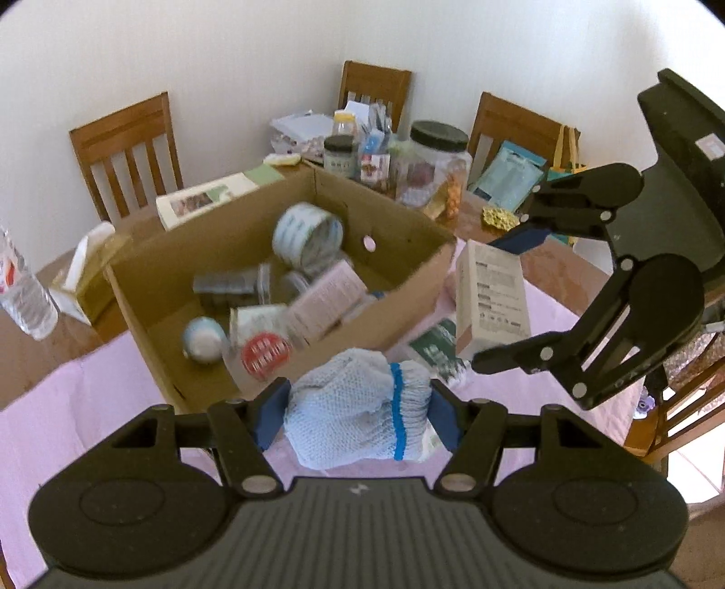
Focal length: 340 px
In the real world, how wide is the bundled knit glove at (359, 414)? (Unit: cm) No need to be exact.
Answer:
approx. 6 cm
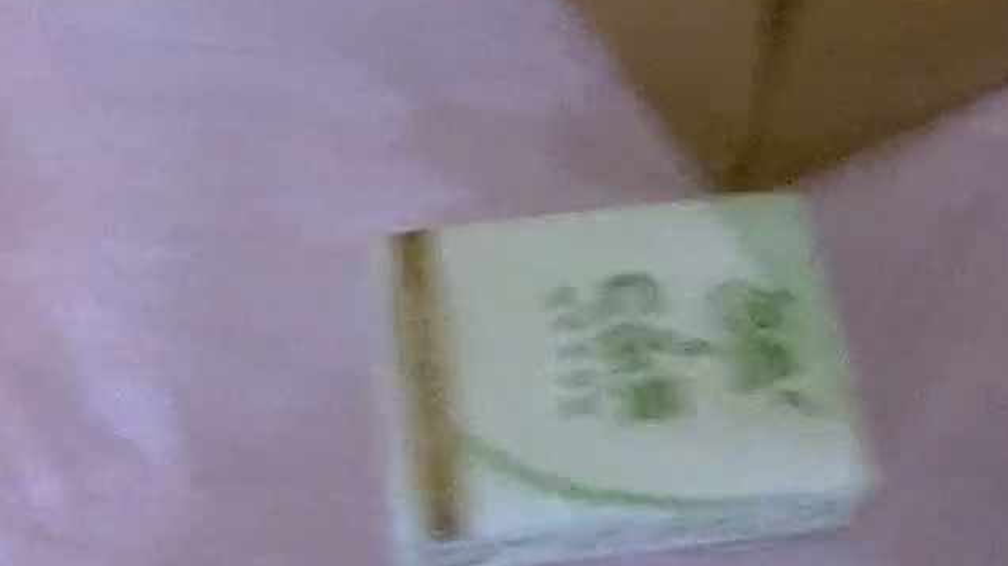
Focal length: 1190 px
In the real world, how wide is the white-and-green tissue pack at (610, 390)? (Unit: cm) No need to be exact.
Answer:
approx. 6 cm
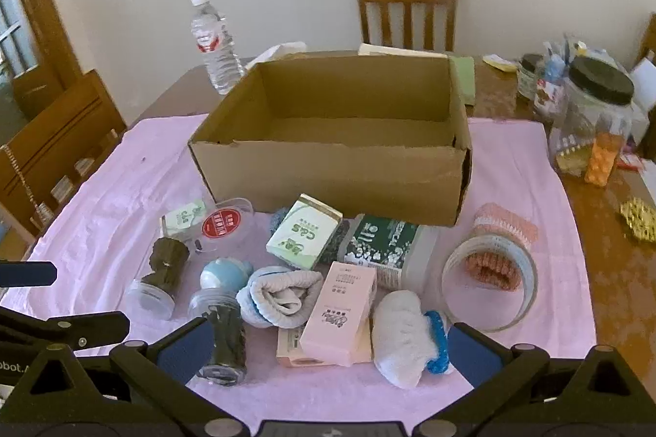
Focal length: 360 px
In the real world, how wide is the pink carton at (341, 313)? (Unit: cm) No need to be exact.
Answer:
approx. 4 cm
